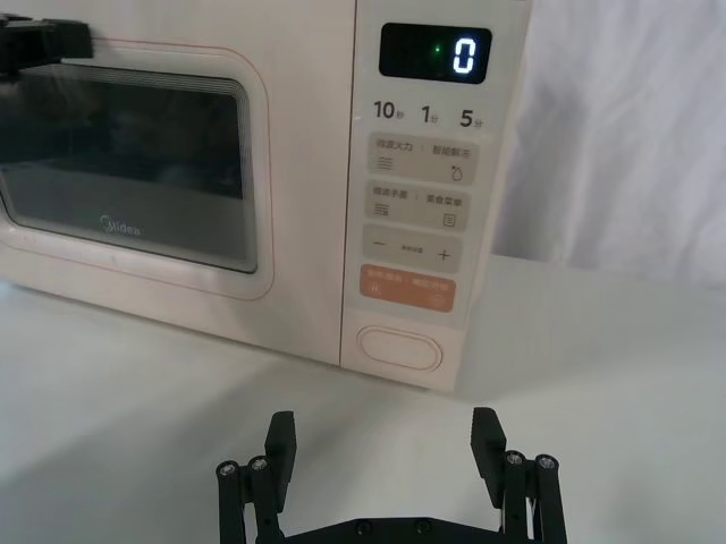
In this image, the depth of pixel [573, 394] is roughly 33.2cm.
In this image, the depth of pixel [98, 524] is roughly 22.4cm.
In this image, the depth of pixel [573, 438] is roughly 29.6cm.
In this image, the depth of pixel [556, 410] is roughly 31.6cm.
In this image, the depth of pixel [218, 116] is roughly 26.6cm.
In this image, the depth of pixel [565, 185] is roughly 56.0cm.
